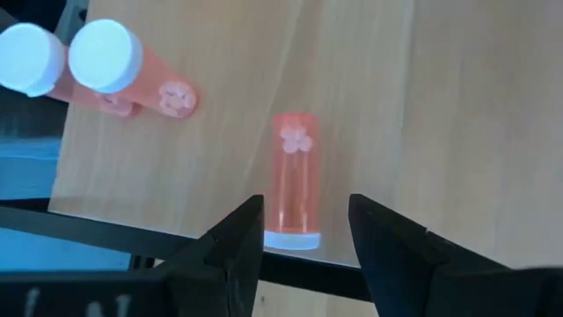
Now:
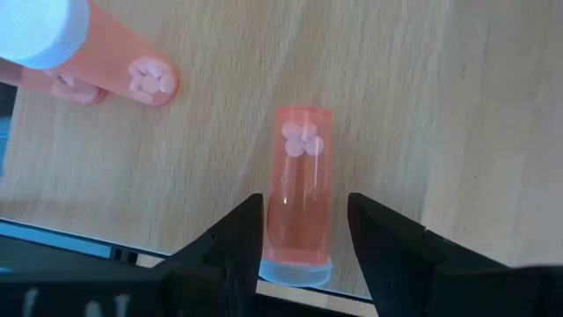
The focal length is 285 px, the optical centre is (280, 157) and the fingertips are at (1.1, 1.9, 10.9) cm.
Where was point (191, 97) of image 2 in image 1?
[207, 109]
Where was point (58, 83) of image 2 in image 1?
[104, 101]
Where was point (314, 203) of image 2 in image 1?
[305, 190]
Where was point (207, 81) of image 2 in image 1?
[220, 95]
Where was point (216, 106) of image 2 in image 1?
[227, 117]
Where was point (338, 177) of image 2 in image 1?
[325, 168]
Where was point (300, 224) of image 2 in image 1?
[294, 206]
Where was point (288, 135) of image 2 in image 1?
[285, 136]
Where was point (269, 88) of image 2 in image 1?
[269, 99]
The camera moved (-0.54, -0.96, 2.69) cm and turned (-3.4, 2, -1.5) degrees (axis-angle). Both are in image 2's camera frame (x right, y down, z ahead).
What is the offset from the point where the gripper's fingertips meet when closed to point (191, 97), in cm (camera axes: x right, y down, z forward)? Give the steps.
Same point in image 1: (207, 109)
Lens distortion: small
Without the rotation = (207, 109) rotated by (3.4, -2, 1.5) degrees = (197, 89)
Parallax in y = 89 - 97 = -8 px, too small to triangulate
Depth by eye ≈ 12.2 cm
Right of the camera = (x - centre x) * depth / focal length = (191 - 280) * 12.2 / 285 = -3.8 cm
Down from the camera = (y - centre y) * depth / focal length = (97 - 157) * 12.2 / 285 = -2.6 cm
From the fingertips = (right, down, depth) - fingertips = (-3.8, -2.6, 12.2) - (1.1, 1.9, 10.9) = (-4.9, -4.5, 1.3) cm
Would closing now pinch that exact spot? no
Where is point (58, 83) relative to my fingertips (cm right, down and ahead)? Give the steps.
Same point in image 1: (104, 101)
Lens distortion: small
Without the rotation = (104, 101) rotated by (3.4, -2, 1.5) degrees = (89, 77)
Parallax in x = 89 - 58 = 31 px
Pixels from centre = 89 - 280 = -191 px
Depth = (focal length * move right - pixels from centre * move ahead) / parallax = (285 * (-0.54) - (-191) * 2.69) / 31 = (-153.9 - (-513.79)) / 31 = 359.89 / 31 = 11.6 cm
Right of the camera ≈ -9.2 cm
Down from the camera ≈ -3.1 cm
From the fingertips = (right, down, depth) - fingertips = (-9.2, -3.1, 11.6) - (1.1, 1.9, 10.9) = (-10.3, -5.0, 0.7) cm
Would closing now pinch that exact spot? no
